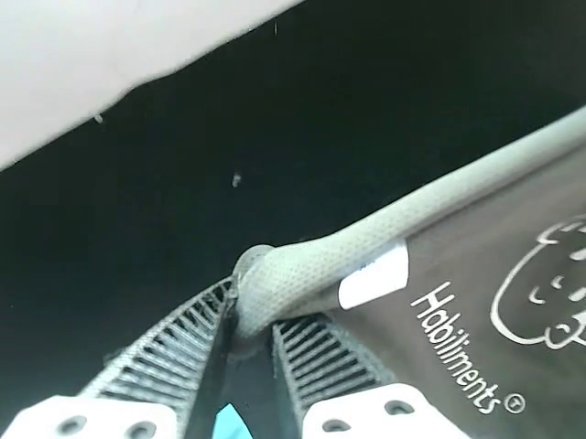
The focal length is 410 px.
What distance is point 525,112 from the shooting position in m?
0.273

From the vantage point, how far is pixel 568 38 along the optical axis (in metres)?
0.273

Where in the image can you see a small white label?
[374, 279]

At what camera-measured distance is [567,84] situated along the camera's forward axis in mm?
269

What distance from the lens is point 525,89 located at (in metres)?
0.275

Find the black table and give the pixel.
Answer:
(366, 101)

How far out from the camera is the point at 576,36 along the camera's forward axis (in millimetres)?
272

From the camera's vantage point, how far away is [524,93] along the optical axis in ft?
0.900
